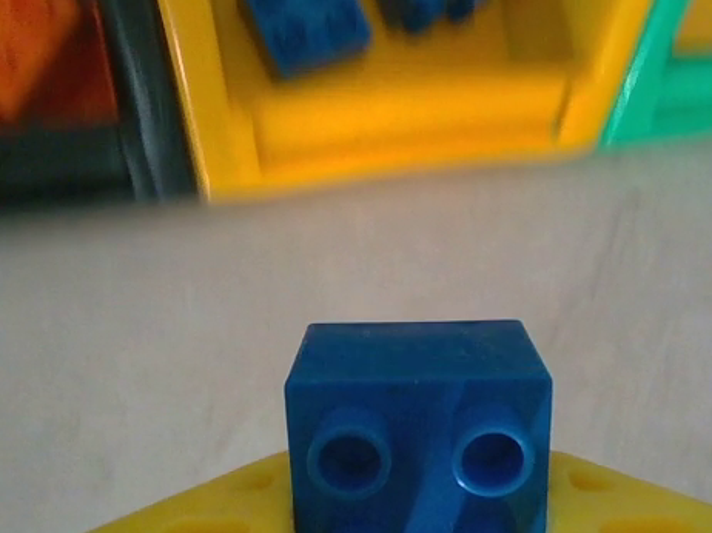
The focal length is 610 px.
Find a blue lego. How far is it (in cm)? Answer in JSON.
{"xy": [419, 421], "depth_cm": 7.0}
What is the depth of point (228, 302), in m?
0.193
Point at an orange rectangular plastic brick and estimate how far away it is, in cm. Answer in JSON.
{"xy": [5, 16], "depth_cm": 13.9}
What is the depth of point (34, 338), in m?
0.179
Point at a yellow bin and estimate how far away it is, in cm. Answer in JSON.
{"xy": [515, 85], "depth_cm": 16.8}
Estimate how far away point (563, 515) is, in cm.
7.0
